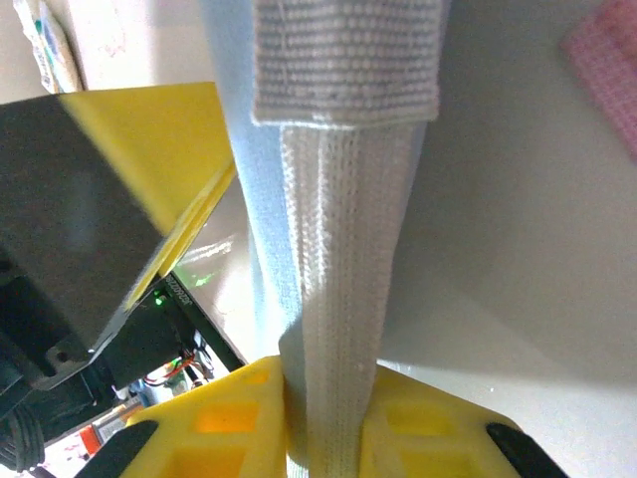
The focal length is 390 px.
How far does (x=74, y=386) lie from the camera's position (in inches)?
9.86

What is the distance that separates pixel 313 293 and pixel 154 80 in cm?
19.1

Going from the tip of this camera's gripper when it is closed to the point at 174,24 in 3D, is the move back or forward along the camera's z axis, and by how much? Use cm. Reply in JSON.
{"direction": "forward", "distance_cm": 7.3}

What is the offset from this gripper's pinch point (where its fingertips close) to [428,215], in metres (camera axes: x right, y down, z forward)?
(0.028, -0.040, 0.009)

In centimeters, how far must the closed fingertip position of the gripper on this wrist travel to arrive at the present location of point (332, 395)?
2.9

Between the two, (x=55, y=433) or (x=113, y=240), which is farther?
(x=55, y=433)

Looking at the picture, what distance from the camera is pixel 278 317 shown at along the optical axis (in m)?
0.072

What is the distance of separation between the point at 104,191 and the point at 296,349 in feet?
0.172

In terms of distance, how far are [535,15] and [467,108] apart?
0.067ft

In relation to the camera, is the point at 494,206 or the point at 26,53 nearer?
the point at 494,206

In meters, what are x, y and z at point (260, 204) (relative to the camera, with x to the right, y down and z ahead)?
(-0.010, -0.006, 0.067)

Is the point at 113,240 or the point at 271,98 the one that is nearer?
the point at 271,98

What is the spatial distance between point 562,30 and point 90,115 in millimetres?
91

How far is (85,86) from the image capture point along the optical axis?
0.309 metres

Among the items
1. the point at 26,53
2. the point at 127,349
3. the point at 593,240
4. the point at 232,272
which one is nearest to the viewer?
the point at 593,240

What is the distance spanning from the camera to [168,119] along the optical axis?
0.090 meters

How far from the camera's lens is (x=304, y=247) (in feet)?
0.193

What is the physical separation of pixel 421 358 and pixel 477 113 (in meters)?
0.077

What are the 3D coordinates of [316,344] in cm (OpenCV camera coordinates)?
(0.0, 1.7, 6.3)

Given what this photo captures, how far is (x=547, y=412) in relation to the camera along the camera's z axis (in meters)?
0.097

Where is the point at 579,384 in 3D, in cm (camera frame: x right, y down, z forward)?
(6.0, 3.3, 8.8)

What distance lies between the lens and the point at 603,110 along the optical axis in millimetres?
67

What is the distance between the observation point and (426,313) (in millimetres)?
116

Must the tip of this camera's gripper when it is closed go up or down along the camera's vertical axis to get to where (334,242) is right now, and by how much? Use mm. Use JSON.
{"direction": "up", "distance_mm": 33}

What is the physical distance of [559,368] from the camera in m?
0.090

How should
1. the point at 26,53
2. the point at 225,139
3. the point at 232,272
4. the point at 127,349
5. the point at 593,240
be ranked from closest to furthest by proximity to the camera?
the point at 593,240, the point at 225,139, the point at 232,272, the point at 127,349, the point at 26,53
